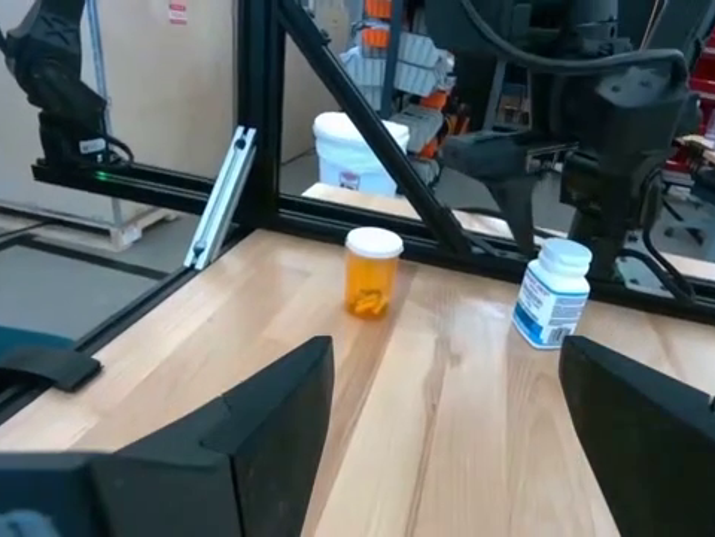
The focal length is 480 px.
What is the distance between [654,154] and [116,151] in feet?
1.999

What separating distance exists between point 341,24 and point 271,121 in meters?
3.214

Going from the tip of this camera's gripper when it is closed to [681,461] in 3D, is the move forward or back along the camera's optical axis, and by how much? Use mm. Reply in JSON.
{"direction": "back", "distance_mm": 45}

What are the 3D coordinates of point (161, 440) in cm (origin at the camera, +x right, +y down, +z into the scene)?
(-2.4, 2.2, 6.2)

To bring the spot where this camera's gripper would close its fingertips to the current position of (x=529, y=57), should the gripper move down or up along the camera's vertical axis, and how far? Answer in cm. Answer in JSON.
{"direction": "up", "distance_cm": 14.0}

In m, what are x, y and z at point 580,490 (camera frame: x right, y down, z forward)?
(0.128, 0.128, 0.265)

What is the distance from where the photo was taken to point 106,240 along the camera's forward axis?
7.331ft

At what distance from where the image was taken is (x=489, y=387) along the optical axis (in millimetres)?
340

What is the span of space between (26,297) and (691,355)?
79.55 inches

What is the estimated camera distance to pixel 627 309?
46.0 centimetres

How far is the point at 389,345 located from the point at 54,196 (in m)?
2.250

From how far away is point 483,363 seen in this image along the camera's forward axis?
14.34 inches

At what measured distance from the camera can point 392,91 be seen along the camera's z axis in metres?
2.407

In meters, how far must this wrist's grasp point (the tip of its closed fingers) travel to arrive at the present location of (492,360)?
0.280

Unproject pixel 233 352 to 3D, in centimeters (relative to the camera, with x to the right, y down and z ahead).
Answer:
(-8.7, 6.0, 35.0)

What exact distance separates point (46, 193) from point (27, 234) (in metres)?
0.216

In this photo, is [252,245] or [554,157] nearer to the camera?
[554,157]

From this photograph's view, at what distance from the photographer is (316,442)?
91 millimetres

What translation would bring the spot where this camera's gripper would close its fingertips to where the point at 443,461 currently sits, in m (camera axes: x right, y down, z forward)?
(0.030, 0.094, 0.169)

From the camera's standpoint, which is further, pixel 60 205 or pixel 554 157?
pixel 60 205

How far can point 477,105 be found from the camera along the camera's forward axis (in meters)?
3.750

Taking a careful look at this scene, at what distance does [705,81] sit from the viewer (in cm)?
344.7

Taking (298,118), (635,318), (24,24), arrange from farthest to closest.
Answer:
(298,118) → (24,24) → (635,318)

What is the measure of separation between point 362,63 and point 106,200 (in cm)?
132.6

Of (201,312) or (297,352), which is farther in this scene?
(201,312)

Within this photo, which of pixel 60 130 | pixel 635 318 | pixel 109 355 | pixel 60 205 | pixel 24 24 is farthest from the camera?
pixel 60 205

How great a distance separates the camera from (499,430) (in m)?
0.303
